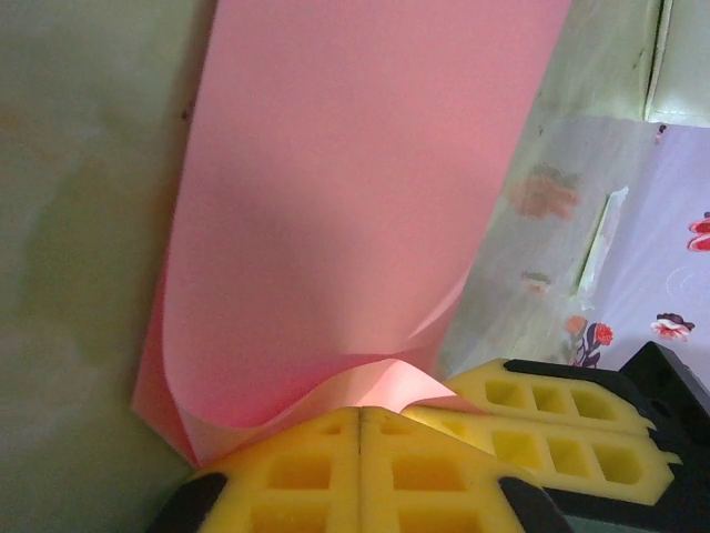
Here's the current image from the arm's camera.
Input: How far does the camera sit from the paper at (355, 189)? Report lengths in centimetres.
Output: 7.7 cm
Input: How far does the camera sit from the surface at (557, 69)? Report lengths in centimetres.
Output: 14.7 cm
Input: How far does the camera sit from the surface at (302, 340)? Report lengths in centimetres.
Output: 7.7 cm
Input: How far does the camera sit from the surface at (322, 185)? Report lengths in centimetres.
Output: 6.9 cm
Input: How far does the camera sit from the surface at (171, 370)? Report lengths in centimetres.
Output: 5.7 cm
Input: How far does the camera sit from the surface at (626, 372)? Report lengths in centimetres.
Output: 15.2 cm
